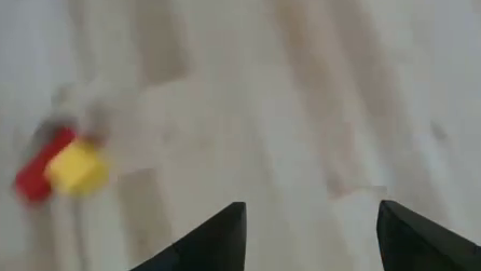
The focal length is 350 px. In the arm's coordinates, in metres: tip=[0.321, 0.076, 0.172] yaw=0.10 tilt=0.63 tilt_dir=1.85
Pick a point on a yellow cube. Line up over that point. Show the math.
Yellow cube: at (77, 171)
Spot straight below the gripper: (321, 238)
Error right in the image ~ -0.194 m
Error up in the image ~ 0.052 m
Image right, in the arm's axes = (cos(yaw), sin(yaw)) = (cos(0.10), sin(0.10)) = (0.995, 0.100)
Image up, in the arm's axes = (-sin(yaw), cos(yaw)) = (-0.100, 0.995)
Move = error right * image right + error up * image up = -0.194 * (0.995, 0.100) + 0.052 * (-0.100, 0.995) = (-0.198, 0.032) m
New position = tip + move = (0.321, 0.076) + (-0.198, 0.032) = (0.123, 0.108) m
Distance to move = sqrt((-0.198)**2 + 0.032**2) = 0.201 m
Lined up before moving (within 0.02 m)? 0.201 >= 0.02, so no
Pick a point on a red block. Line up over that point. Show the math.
Red block: at (31, 184)
Spot straight below the gripper: (321, 238)
Error right in the image ~ -0.245 m
Error up in the image ~ 0.045 m
Image right, in the arm's axes = (cos(yaw), sin(yaw)) = (cos(0.10), sin(0.10)) = (0.995, 0.100)
Image up, in the arm's axes = (-sin(yaw), cos(yaw)) = (-0.100, 0.995)
Move = error right * image right + error up * image up = -0.245 * (0.995, 0.100) + 0.045 * (-0.100, 0.995) = (-0.248, 0.020) m
New position = tip + move = (0.321, 0.076) + (-0.248, 0.020) = (0.073, 0.096) m
Distance to move = sqrt((-0.248)**2 + 0.020**2) = 0.249 m
Lined up before moving (within 0.02 m)? 0.249 >= 0.02, so no
